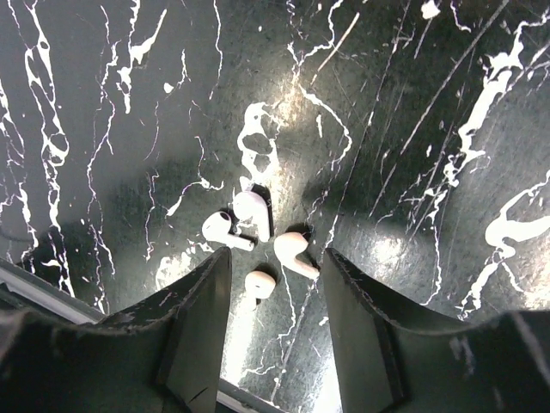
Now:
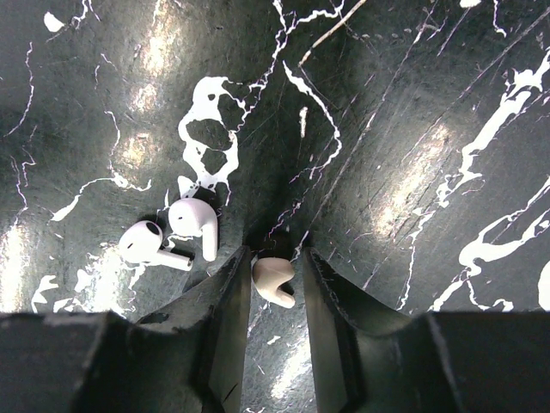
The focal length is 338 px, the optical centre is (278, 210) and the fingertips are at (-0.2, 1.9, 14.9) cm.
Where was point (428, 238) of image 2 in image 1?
[447, 218]
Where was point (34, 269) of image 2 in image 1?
[158, 253]
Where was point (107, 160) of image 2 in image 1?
[197, 169]
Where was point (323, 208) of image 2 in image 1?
[346, 194]
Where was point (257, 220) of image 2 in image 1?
[297, 208]
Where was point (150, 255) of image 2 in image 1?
[223, 236]
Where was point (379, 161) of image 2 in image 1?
[384, 150]
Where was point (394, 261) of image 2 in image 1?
[418, 243]
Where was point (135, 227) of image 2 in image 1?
[212, 216]
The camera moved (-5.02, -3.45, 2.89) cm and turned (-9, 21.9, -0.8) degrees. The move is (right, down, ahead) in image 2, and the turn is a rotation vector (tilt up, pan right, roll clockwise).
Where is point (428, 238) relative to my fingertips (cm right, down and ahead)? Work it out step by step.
Same point in image 1: (447, 218)
Lens distortion: small
With the camera's turn undone = (447, 218) rotated by (9, -21.9, 0.8) degrees = (306, 167)
Parallax in x = 306 - 428 = -122 px
Pixels from centre = 306 - 278 = 28 px
Depth = (focal length · move right - pixels from centre · move ahead) / parallax = (338 · (-5.02) - 28 · 2.89) / (-122) = (-1696.76 - 80.92) / (-122) = -1777.68 / (-122) = 14.6 cm
Right of the camera = (x - centre x) · depth / focal length = (428 - 278) · 14.6 / 338 = 6.5 cm
Down from the camera = (y - centre y) · depth / focal length = (238 - 210) · 14.6 / 338 = 1.2 cm
Offset = (right, down, depth) - fingertips = (6.5, 1.2, 14.6) - (-0.2, 1.9, 14.9) = (6.7, -0.7, -0.3) cm
Between the fingers? no
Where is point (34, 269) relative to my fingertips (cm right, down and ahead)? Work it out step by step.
Same point in image 1: (158, 253)
Lens distortion: small
With the camera's turn undone = (158, 253) rotated by (9, -21.9, 0.8) degrees = (-19, 200)
Parallax in y = 200 - 269 = -69 px
Pixels from centre = 200 - 210 = -10 px
Depth = (focal length · move down - pixels from centre · move ahead) / parallax = (338 · (-3.45) - (-10) · 2.89) / (-69) = (-1166.1 - (-28.9)) / (-69) = -1137.2 / (-69) = 16.5 cm
Right of the camera ≈ -12.1 cm
Down from the camera ≈ 3.0 cm
Offset = (right, down, depth) - fingertips = (-12.1, 3.0, 16.5) - (-0.2, 1.9, 14.9) = (-11.9, 1.1, 1.6) cm
Between the fingers? no
